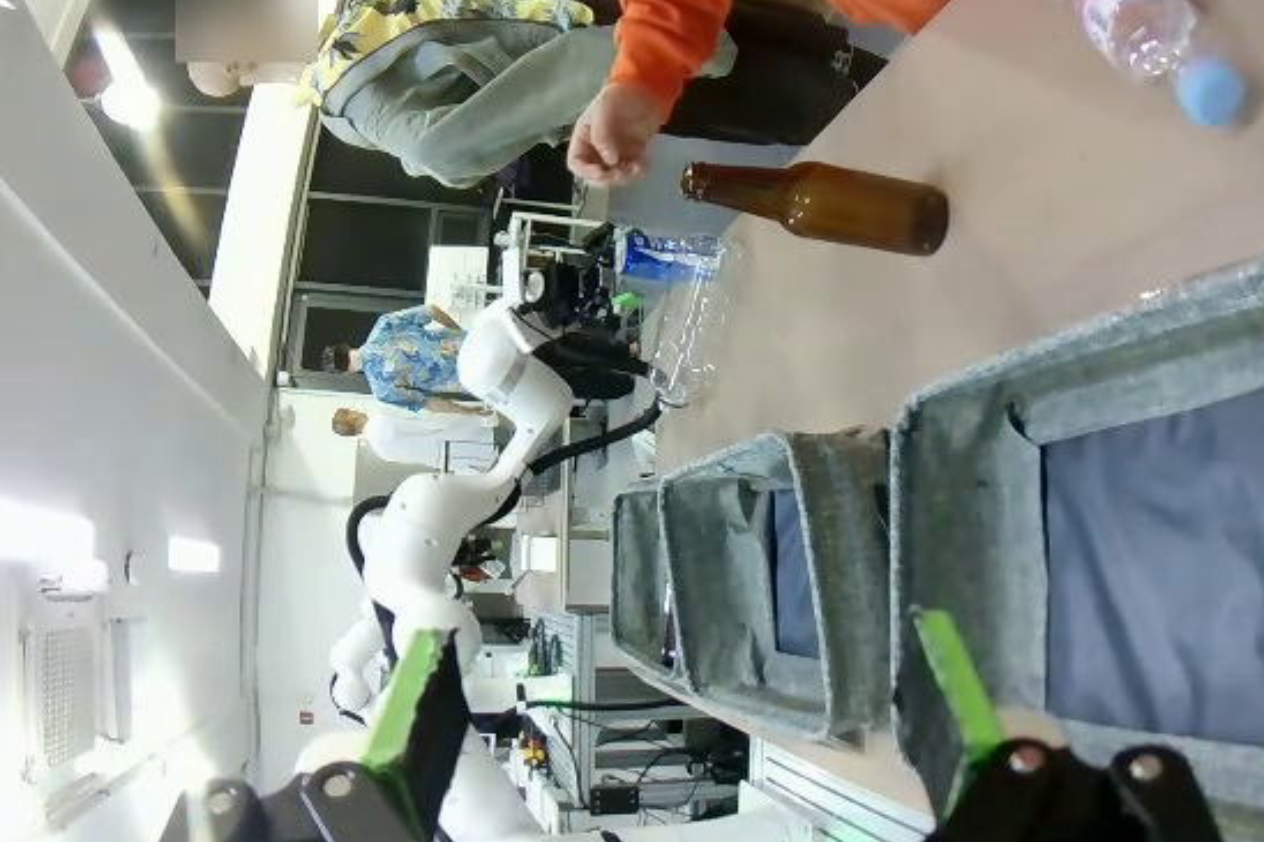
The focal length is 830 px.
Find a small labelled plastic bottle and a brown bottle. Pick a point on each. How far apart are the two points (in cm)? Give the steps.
Small labelled plastic bottle: at (1138, 19), depth ≈ 34.3 cm
Brown bottle: at (819, 199), depth ≈ 54.4 cm
Offset in the image plane ≈ 14.7 cm
Depth offset = 54.4 − 34.3 = 20.1 cm
Distance = √(offset in the image plane² + depth offset²) = √(14.7² + 20.1²) = 24.9 cm
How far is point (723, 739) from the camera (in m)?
2.651
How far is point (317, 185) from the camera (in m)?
5.810
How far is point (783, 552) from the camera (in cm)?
77.9
